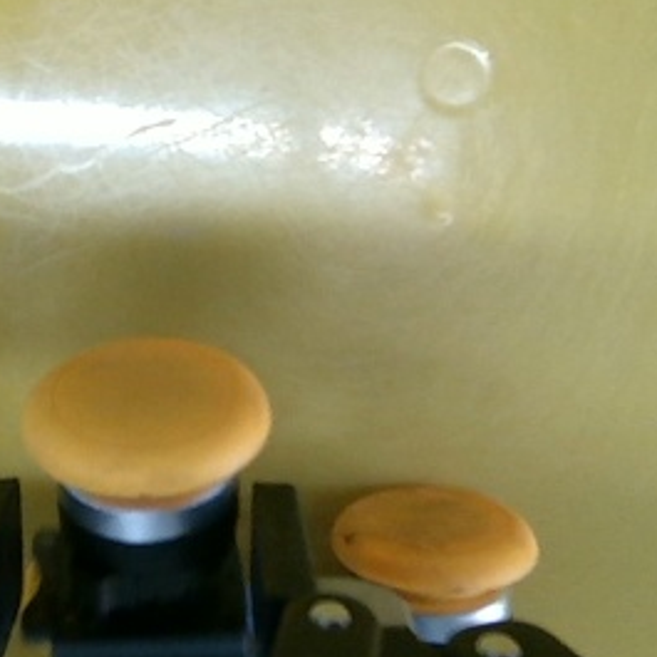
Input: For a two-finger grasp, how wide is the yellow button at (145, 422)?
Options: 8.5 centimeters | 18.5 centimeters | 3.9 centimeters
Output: 3.9 centimeters
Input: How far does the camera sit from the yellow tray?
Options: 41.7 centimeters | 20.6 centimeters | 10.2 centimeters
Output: 20.6 centimeters
